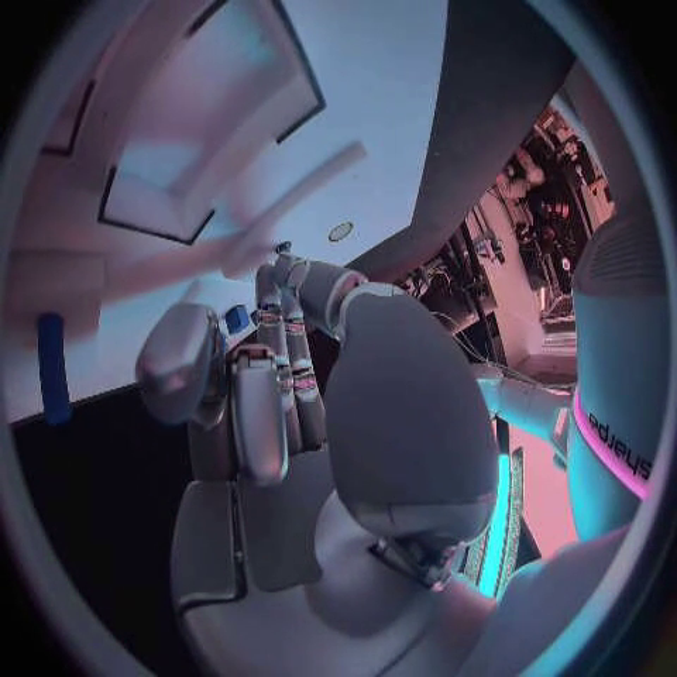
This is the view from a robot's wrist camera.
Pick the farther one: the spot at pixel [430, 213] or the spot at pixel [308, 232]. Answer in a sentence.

Out of the spot at pixel [430, 213] and the spot at pixel [308, 232], the one further from the camera is the spot at pixel [430, 213].

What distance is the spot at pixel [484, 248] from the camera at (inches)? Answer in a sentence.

Looking through the camera, the spot at pixel [484, 248] is about 44.0 inches away.

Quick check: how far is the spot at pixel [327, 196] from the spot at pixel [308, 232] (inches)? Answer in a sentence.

The vector from the spot at pixel [327, 196] to the spot at pixel [308, 232] has a length of 1.2 inches.

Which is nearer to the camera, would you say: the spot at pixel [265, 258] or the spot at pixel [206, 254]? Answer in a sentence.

Depth-wise, of the spot at pixel [265, 258] and the spot at pixel [206, 254], the nearer is the spot at pixel [206, 254].

